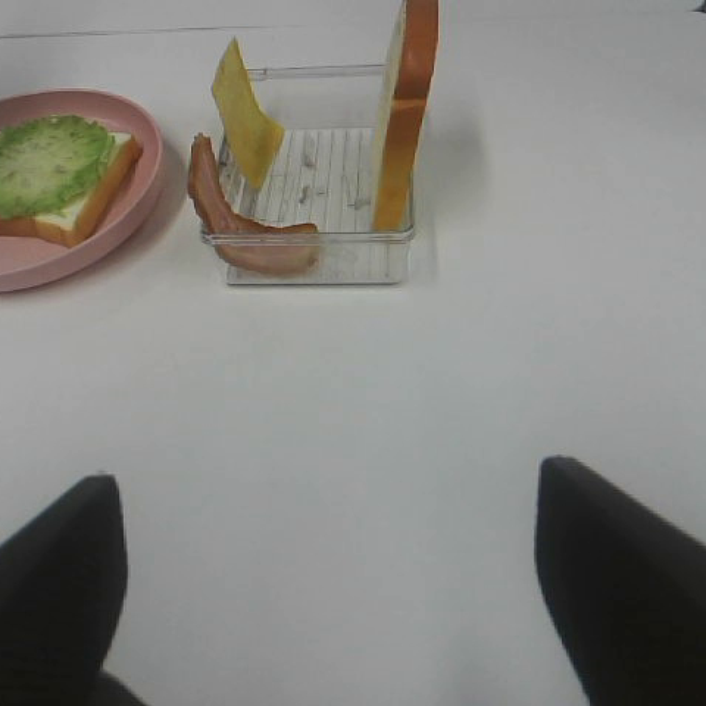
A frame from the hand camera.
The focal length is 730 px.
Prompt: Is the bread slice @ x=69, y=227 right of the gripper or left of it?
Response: left

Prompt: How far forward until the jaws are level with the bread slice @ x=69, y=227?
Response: 38.3 centimetres

